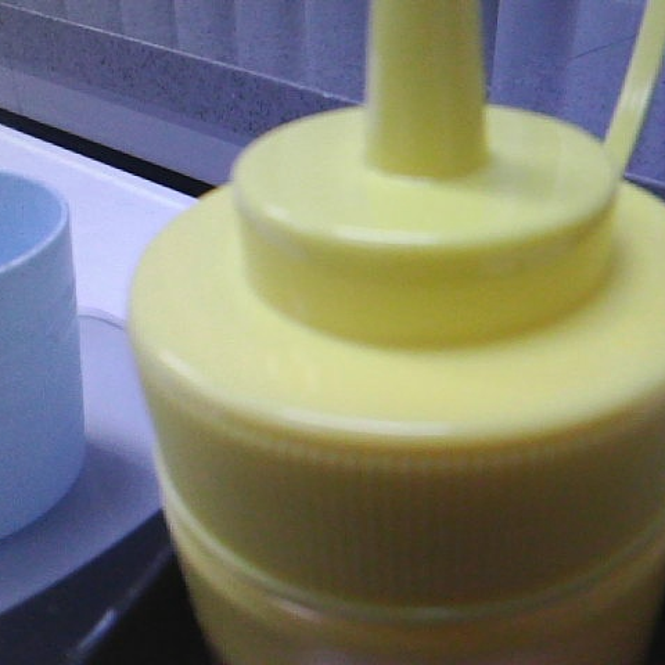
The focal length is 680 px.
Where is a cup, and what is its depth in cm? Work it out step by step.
Location: (38, 437)
Edge pixels: (37, 182), (37, 517)
Apparent size = 517 - 182 = 335 px
Physical size ≈ 9.1 cm
Distance = focal length · physical size / apparent size = 680 · 9.1 / 335 = 18.5 cm
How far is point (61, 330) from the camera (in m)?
0.172
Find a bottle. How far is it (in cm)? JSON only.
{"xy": [426, 340], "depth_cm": 5.8}
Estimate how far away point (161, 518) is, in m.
0.080
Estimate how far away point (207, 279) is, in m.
0.067
